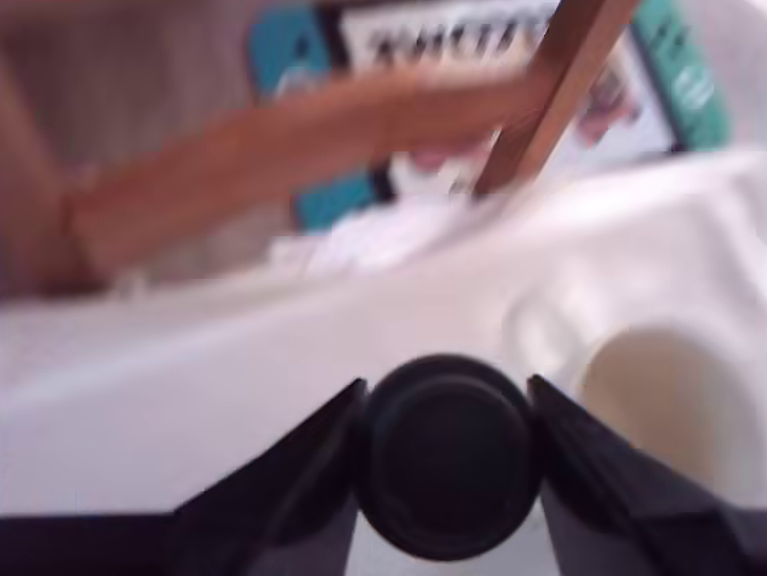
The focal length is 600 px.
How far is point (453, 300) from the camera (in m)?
0.26
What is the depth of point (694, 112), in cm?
32.1
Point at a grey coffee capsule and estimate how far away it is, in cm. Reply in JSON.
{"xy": [449, 455], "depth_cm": 10.5}
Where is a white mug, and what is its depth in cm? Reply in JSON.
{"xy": [668, 405], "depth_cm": 26.4}
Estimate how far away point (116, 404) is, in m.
0.22
